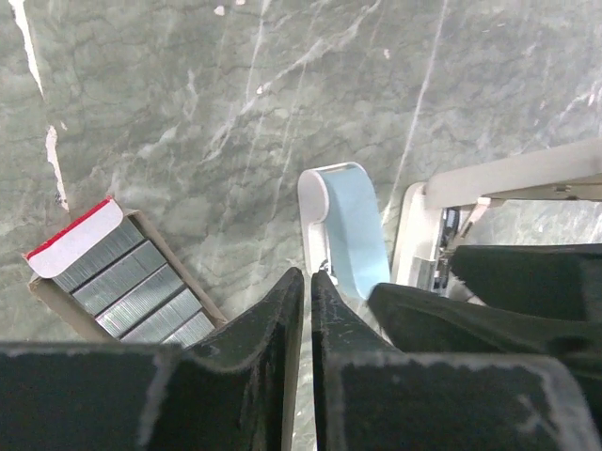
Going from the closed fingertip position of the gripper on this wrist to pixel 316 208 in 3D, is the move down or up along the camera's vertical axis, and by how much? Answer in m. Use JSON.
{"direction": "up", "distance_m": 0.027}

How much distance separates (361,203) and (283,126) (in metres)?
0.053

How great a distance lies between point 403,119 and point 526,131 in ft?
0.428

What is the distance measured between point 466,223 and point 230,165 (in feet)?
0.421

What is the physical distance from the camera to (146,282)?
0.171 m

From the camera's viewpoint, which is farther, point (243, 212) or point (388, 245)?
point (388, 245)

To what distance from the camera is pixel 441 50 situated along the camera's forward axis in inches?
9.40

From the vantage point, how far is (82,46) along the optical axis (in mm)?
149

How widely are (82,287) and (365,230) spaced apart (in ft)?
0.392

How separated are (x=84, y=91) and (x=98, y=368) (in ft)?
0.485

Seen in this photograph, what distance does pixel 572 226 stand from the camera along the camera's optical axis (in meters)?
0.370

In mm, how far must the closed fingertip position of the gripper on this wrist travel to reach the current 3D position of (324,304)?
46

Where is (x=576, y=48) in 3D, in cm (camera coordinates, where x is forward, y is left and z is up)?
(31.3, -22.2, 14.3)

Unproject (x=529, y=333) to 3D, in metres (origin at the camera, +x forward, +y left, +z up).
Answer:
(0.095, -0.056, -0.026)

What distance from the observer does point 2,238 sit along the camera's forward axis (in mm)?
149

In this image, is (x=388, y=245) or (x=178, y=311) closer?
(x=178, y=311)

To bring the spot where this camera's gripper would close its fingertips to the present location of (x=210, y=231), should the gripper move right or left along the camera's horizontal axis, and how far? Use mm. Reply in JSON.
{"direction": "left", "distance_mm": 44}

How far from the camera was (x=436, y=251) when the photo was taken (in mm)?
229

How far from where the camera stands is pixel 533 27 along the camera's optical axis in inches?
11.00

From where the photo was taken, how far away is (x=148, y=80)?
16.3 cm

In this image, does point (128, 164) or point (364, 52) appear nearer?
point (128, 164)

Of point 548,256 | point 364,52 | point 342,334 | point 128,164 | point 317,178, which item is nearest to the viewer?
point 342,334

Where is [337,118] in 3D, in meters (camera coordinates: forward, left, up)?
(0.211, -0.019, 0.056)

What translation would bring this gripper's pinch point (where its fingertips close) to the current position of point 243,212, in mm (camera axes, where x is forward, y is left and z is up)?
(46, 30, 24)

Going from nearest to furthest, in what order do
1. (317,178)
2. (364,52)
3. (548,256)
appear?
(548,256)
(317,178)
(364,52)

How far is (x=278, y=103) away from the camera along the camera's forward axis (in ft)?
0.633

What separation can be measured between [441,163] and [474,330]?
171 millimetres
